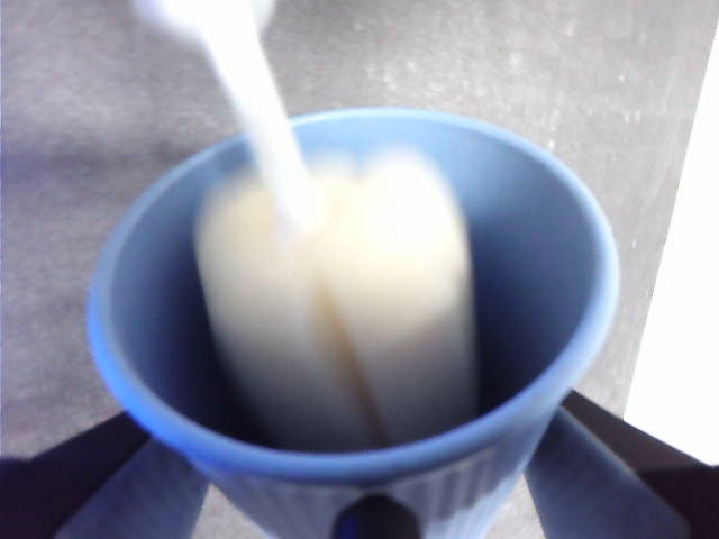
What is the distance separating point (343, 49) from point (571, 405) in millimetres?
162

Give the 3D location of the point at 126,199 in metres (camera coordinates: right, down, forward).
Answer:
(-0.074, -0.021, 0.155)

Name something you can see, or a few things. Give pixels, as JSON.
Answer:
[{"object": "cup", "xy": [360, 450]}]

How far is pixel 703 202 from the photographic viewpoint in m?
0.609

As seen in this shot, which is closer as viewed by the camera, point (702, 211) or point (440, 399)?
point (440, 399)

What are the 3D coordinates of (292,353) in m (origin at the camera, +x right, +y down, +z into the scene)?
(-0.014, 0.015, 0.091)

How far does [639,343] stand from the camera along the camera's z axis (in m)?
0.696

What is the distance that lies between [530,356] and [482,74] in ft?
0.665

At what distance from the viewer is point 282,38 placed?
17.8 centimetres

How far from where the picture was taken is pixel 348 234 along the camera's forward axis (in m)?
0.097

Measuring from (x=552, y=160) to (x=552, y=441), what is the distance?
4.9 cm

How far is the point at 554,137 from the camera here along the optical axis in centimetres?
34.9

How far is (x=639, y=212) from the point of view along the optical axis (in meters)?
0.538

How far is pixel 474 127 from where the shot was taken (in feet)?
0.331

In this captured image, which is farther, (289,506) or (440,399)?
(440,399)

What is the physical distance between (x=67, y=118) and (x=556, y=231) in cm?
12.9

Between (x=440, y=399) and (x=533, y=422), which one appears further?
(x=440, y=399)

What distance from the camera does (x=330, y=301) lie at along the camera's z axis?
0.299 feet
